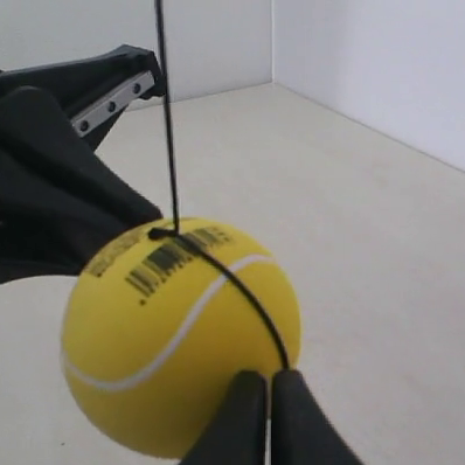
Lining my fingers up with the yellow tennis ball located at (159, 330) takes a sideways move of 2 centimeters to the left.
